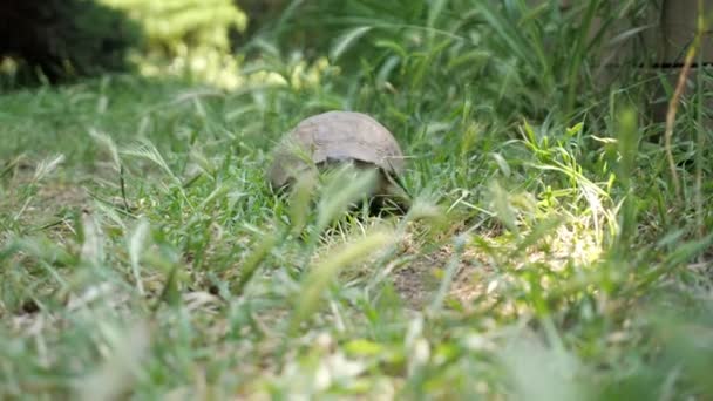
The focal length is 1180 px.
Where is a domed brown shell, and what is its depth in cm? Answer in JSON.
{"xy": [335, 145], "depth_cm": 112.3}
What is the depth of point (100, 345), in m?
0.742
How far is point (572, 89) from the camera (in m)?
1.323
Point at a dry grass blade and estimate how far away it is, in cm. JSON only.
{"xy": [331, 272], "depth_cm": 76.0}
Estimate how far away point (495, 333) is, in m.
0.762
